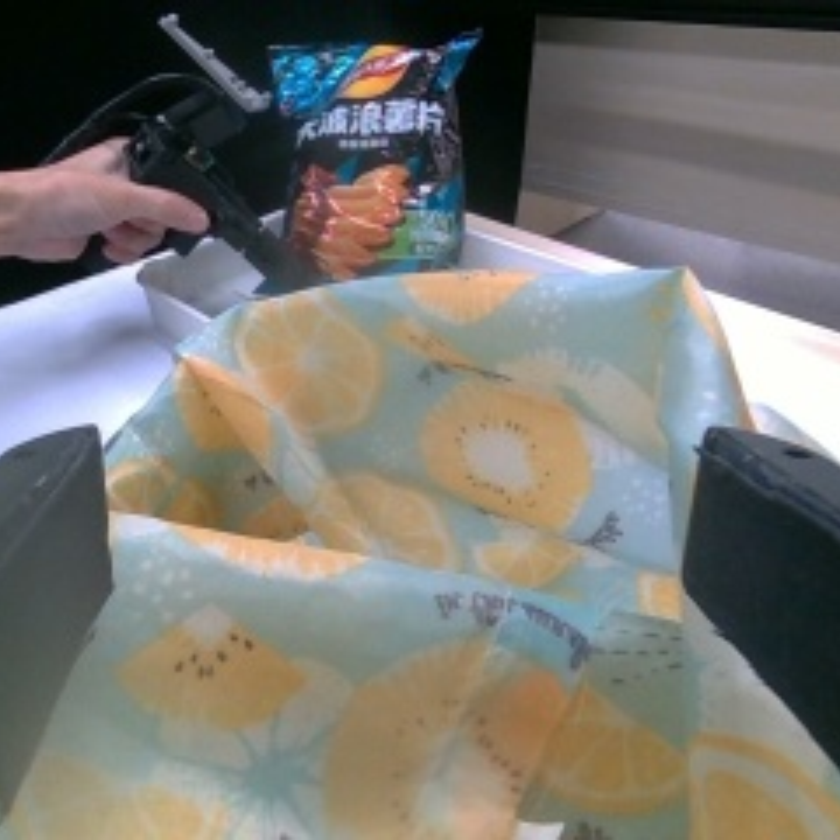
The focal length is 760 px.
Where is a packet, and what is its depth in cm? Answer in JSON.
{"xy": [369, 99], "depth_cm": 51.7}
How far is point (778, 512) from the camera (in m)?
0.07
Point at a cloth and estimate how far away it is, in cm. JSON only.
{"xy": [404, 656], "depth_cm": 13.2}
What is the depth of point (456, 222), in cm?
53.7
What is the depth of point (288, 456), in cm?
23.8
